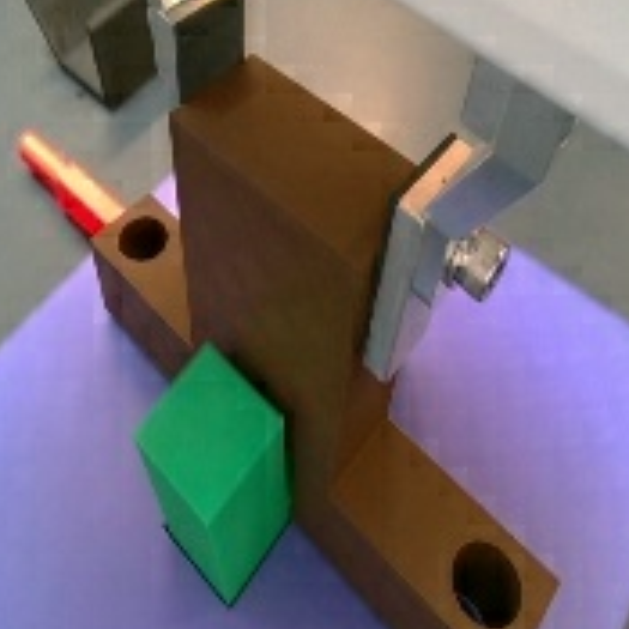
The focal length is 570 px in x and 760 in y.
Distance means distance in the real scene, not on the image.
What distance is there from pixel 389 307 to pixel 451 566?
0.243ft

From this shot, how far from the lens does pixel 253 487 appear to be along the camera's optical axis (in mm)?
155

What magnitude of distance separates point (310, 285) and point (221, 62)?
5.5cm

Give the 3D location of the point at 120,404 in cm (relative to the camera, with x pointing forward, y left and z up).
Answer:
(21.5, 7.7, -2.7)

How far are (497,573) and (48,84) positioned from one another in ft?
1.24

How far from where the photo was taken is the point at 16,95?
0.39 meters

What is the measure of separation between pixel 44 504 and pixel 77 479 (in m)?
0.01

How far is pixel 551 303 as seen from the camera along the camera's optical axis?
0.796 ft

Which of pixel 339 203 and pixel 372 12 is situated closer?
pixel 339 203

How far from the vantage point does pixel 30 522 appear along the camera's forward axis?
0.626 feet

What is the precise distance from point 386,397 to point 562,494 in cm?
7.3

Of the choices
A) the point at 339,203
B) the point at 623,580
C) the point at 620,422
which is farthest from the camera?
the point at 620,422

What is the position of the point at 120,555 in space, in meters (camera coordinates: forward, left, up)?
(0.187, 0.068, -0.063)

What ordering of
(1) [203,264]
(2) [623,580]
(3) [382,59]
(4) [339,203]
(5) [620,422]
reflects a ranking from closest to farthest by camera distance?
(4) [339,203], (1) [203,264], (2) [623,580], (5) [620,422], (3) [382,59]

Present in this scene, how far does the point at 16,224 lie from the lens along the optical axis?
0.33 metres

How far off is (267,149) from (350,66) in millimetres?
281

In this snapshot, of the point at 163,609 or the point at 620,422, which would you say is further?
the point at 620,422

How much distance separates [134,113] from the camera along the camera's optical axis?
37.9 cm

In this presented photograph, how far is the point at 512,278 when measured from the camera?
0.25 m

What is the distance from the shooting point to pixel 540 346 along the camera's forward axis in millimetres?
233

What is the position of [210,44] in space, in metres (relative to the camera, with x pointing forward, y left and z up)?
(0.147, 0.027, 0.053)

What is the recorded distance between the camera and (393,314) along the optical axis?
0.13m

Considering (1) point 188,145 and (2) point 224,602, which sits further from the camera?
(2) point 224,602
